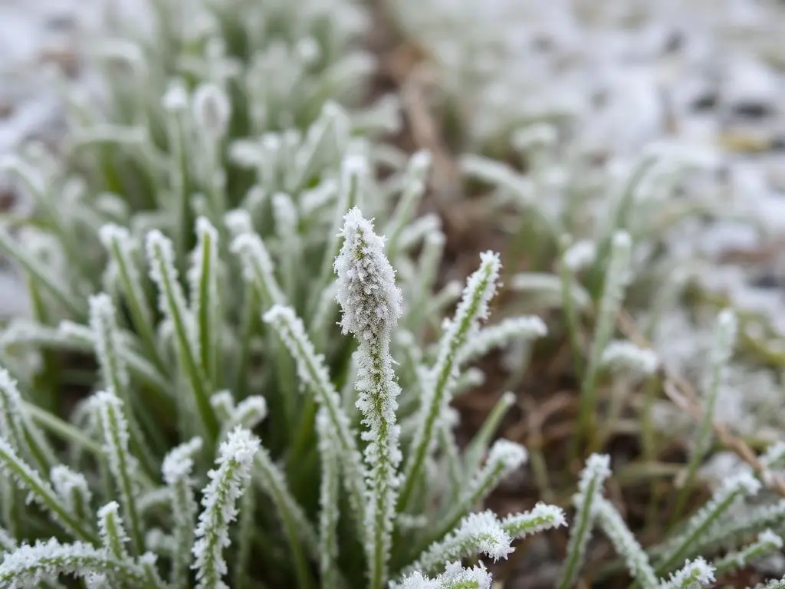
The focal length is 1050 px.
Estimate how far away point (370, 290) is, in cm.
19.5
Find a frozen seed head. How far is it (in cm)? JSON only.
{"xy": [365, 283], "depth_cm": 19.4}
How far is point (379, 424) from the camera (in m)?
0.216
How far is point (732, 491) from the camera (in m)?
0.261
